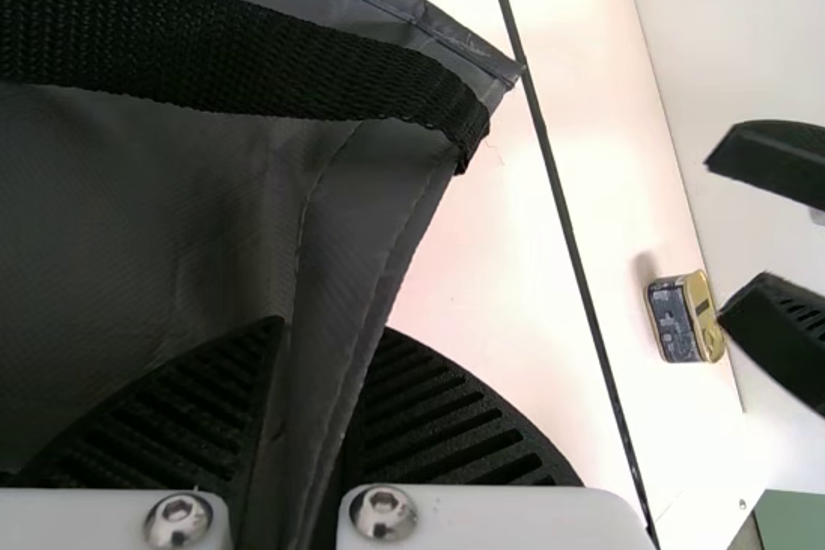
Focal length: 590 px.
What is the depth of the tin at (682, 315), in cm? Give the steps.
Physical size: about 9.6 cm
Opposite edges: (670, 276), (698, 362)
Apparent size = sqrt((698 - 670)^2 + (362 - 276)^2) = 90 px
Distance from the camera = focal length * physical size / apparent size = 590 * 9.6 / 90 = 62.9 cm
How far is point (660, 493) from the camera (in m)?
0.598
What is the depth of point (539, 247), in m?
0.530
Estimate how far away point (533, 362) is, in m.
0.500
